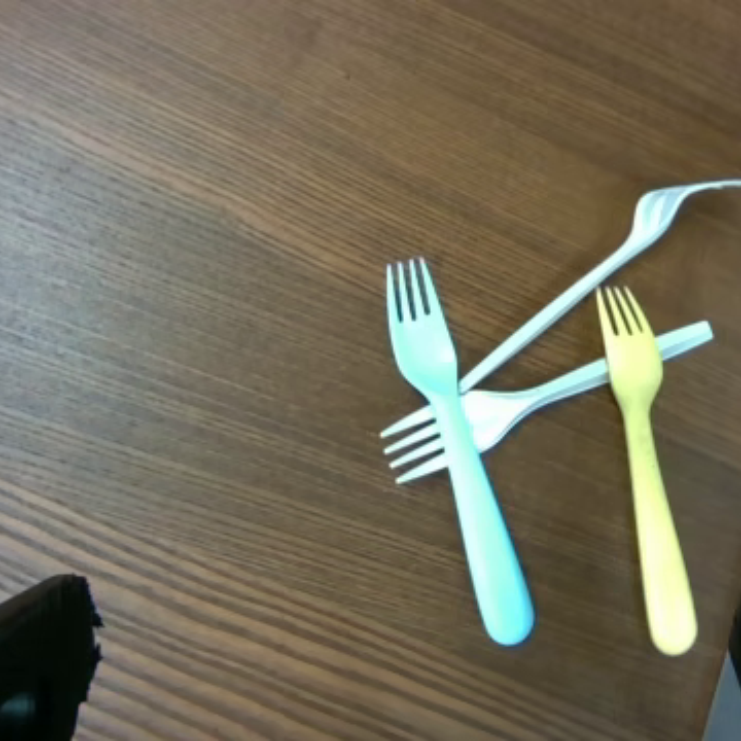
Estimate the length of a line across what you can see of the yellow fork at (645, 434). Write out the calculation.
Real span ~ 15.7 cm
Edge pixels: (623, 290), (680, 654)
Apparent span = sqrt((680 - 623)**2 + (654 - 290)**2) = 368 px
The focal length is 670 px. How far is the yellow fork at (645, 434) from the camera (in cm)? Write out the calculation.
Distance from the camera = focal length * real span / apparent span = 670 * 15.7 / 368 = 28.6 cm
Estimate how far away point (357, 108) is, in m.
0.284
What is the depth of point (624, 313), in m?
0.295
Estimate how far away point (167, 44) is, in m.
0.270
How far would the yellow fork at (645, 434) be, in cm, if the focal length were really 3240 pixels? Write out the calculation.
Distance from the camera = focal length * real span / apparent span = 3240 * 15.7 / 368 = 138.2 cm
